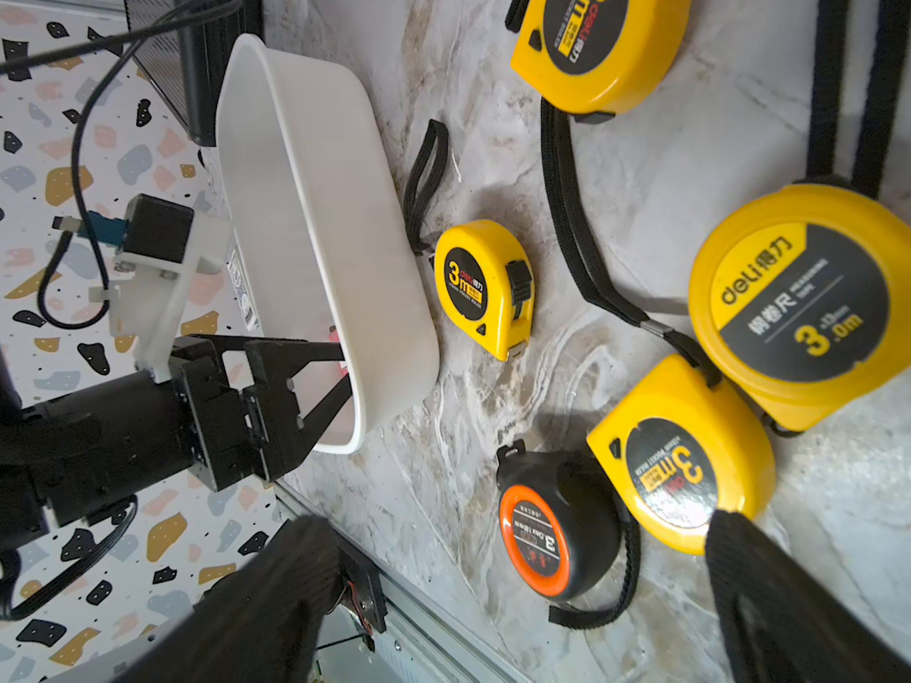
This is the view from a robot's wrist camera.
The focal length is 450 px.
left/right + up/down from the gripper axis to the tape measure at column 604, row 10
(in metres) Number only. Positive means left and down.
-0.024, -0.095
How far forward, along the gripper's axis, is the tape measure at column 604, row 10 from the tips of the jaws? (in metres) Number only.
0.095
